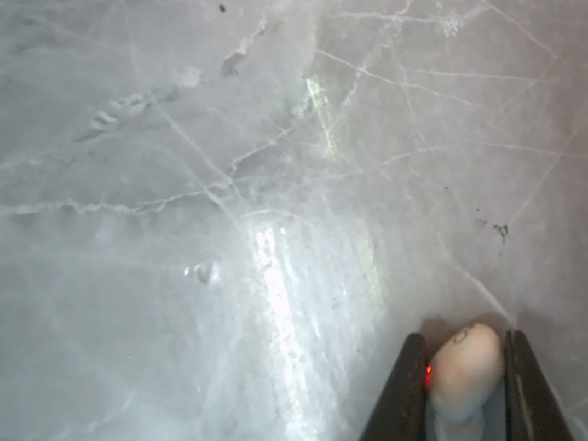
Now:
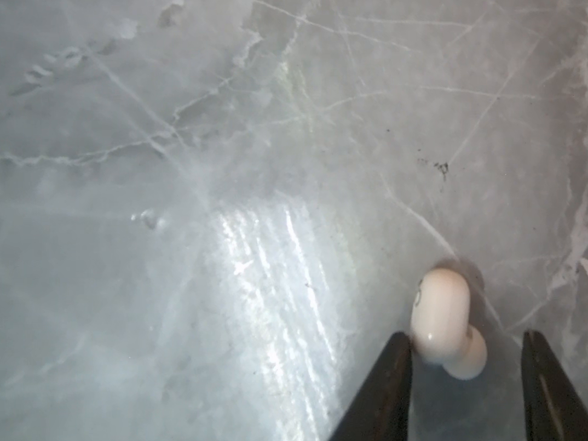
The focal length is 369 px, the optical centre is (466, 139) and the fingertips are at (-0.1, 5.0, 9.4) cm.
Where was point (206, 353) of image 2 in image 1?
[253, 419]
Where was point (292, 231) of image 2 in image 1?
[345, 292]
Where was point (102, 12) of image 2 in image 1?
[167, 59]
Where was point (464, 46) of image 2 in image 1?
[526, 102]
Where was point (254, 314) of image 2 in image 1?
[303, 379]
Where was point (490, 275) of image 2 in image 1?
[551, 349]
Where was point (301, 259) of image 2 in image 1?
[353, 322]
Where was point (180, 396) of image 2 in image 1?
out of view
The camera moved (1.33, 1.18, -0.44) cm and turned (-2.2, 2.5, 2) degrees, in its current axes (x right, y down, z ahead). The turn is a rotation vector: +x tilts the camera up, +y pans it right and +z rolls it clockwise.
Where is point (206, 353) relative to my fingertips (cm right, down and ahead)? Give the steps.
In image 1: (253, 419)
Lens distortion: small
Without the rotation = (253, 419) rotated by (2.2, -2.5, -2) degrees = (247, 411)
Shift in y = 411 − 353 = 58 px
Pixels from centre = 411 − 139 = 272 px
Depth = (focal length × move down − pixels from centre × move ahead) ÷ shift = (369 × 1.18 − 272 × (-0.44)) ÷ 58 = (435.42 − (-119.68)) ÷ 58 = 555.1 ÷ 58 = 9.6 cm
Right of the camera ≈ -6.8 cm
Down from the camera ≈ 5.2 cm
From the fingertips = (right, down, depth) − fingertips = (-6.8, 5.2, 9.6) − (-0.1, 5.0, 9.4) = (-6.7, 0.2, 0.2) cm
Would closing now pinch that exact spot? no
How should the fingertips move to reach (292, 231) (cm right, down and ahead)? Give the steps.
In image 1: (345, 292)
Lens distortion: small
Without the rotation = (345, 292) rotated by (2.2, -2.5, -2) degrees = (334, 282)
Shift in y = 282 − 231 = 51 px
Pixels from centre = 282 − 139 = 143 px
Depth = (focal length × move down − pixels from centre × move ahead) ÷ shift = (369 × 1.18 − 143 × (-0.44)) ÷ 51 = (435.42 − (-62.92)) ÷ 51 = 498.34 ÷ 51 = 9.8 cm
Right of the camera = (x − centre x) × depth ÷ focal length = (292 − 466) × 9.8 ÷ 369 = -4.6 cm
Down from the camera = (y − centre y) × depth ÷ focal length = (231 − 139) × 9.8 ÷ 369 = 2.4 cm
From the fingertips = (right, down, depth) − fingertips = (-4.6, 2.4, 9.8) − (-0.1, 5.0, 9.4) = (-4.5, -2.6, 0.4) cm
Would closing now pinch that exact spot? no
